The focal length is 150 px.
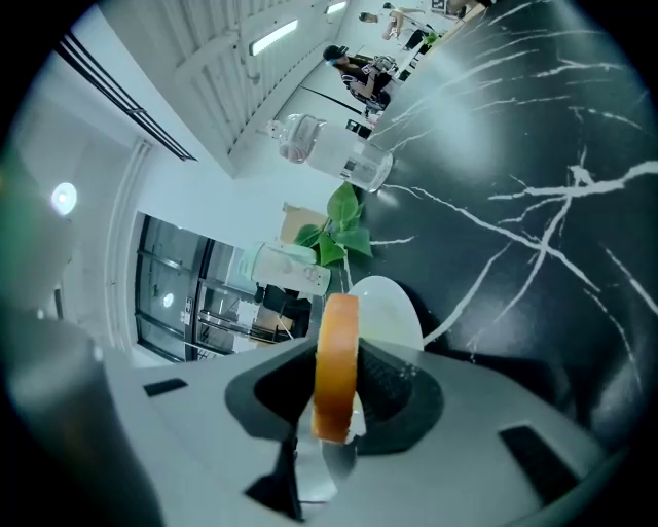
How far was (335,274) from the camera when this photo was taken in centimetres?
31.9

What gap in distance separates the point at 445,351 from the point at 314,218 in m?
2.86

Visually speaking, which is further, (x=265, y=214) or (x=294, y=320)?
(x=265, y=214)

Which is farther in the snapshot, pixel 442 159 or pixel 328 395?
pixel 442 159

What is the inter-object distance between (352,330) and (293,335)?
2082 millimetres

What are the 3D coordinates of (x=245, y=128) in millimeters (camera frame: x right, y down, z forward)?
(-1755, -2687, 2289)

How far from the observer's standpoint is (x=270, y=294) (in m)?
2.05

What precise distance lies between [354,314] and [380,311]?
0.06 meters

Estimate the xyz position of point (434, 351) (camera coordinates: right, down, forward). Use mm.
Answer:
(66, 58, 82)

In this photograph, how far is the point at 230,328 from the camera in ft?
9.67

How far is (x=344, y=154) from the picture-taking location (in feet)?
0.65

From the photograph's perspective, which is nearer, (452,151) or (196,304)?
(452,151)

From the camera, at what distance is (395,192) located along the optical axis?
18.8 centimetres

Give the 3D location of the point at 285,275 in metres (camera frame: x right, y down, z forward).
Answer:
(-0.097, 0.027, 0.309)

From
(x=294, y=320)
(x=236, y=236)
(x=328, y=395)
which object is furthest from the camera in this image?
(x=236, y=236)

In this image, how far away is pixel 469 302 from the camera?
0.238 feet

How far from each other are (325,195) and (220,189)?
2.04m

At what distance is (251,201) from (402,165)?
3060 millimetres

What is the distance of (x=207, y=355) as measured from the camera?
2.85 meters

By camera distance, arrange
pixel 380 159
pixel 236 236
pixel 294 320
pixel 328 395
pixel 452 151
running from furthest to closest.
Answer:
pixel 236 236, pixel 294 320, pixel 380 159, pixel 452 151, pixel 328 395

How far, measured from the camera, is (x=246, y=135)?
7.712 feet

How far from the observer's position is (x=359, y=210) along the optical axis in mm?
281

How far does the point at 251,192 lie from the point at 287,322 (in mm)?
2380
